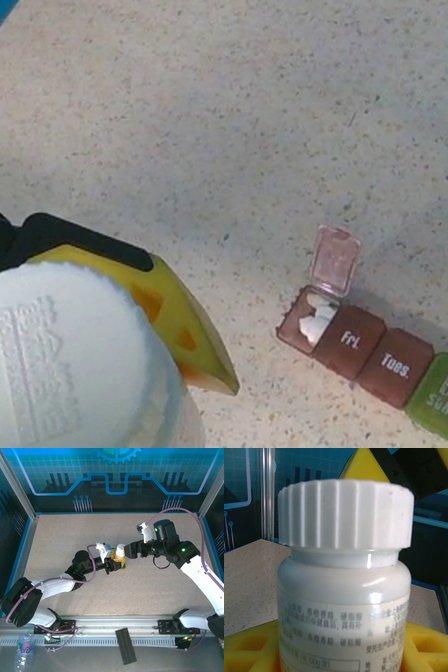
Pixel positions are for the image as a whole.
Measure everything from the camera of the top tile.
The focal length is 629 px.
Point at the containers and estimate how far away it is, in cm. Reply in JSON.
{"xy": [386, 357], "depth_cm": 34.5}
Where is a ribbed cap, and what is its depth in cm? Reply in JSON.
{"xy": [56, 385], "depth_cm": 10.3}
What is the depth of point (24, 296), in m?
0.111
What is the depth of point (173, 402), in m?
0.112
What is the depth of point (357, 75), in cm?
44.8
